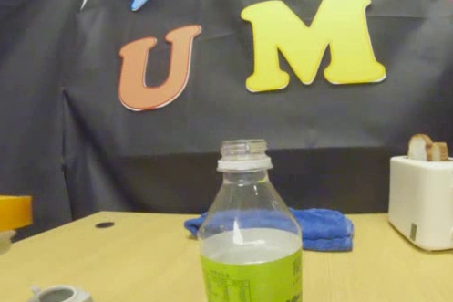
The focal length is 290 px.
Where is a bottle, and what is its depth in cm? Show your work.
Position in the image: (249, 233)
Endpoints: (204, 276), (300, 263)
Size in the image = √((300 - 204)² + (276 - 263)²) = 97 px
Physical size ≈ 5.3 cm
Depth = focal length · physical size / size in the image = 290 · 5.3 / 97 = 15.8 cm
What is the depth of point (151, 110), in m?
0.792
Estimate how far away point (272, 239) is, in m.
0.148
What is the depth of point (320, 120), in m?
0.647
